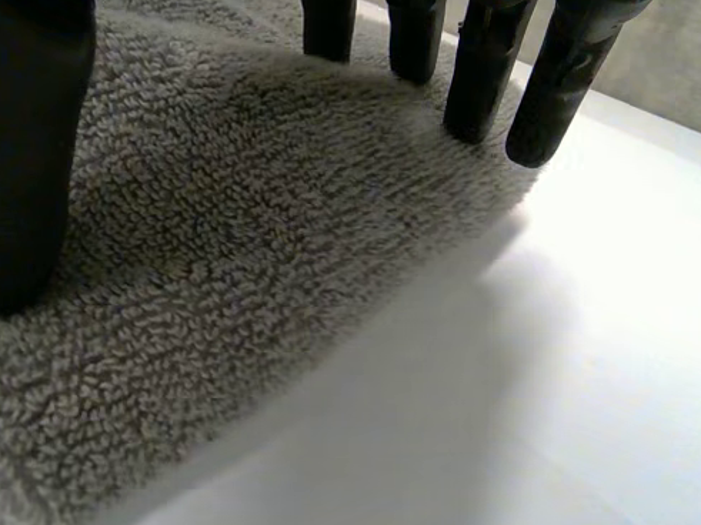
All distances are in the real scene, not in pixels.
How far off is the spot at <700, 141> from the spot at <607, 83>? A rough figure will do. approximately 12 centimetres
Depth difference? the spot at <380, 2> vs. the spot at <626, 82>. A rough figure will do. approximately 14 centimetres
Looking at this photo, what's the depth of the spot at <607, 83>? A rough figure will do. approximately 60 centimetres
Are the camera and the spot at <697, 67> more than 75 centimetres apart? no
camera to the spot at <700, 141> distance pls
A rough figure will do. approximately 53 centimetres
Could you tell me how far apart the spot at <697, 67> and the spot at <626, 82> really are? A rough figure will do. approximately 6 centimetres
